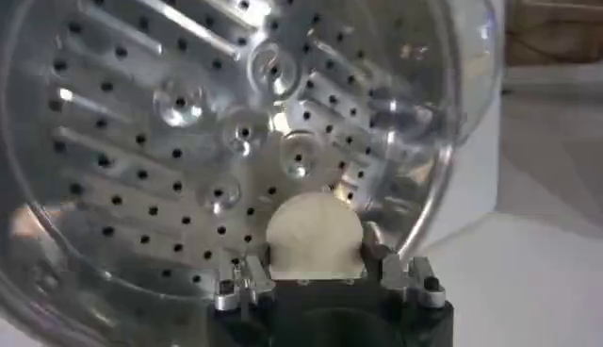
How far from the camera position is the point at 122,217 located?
220mm

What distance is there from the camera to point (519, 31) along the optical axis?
1238mm

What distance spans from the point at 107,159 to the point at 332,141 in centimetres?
17.0

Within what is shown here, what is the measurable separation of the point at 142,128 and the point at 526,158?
100.5 cm

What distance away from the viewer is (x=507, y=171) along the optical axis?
0.83 metres

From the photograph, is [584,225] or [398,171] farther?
[584,225]

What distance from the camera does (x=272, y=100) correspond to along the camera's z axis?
0.795 ft

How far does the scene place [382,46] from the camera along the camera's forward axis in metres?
0.26

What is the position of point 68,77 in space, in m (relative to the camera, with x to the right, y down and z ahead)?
(-0.141, -0.061, 0.184)

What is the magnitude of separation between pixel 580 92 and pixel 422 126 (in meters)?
1.12

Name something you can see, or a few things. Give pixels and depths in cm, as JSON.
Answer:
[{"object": "bun", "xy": [314, 238], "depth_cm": 20.5}, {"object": "perforated tray", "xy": [189, 160], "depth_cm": 23.0}]

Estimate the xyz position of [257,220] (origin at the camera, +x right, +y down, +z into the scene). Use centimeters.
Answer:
(-4.0, 3.4, 26.4)

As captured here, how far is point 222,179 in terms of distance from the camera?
0.24m

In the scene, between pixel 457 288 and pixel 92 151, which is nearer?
pixel 92 151

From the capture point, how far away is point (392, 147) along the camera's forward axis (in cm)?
28.9

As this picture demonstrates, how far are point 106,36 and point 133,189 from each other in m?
0.10

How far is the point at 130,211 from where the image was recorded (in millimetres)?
221
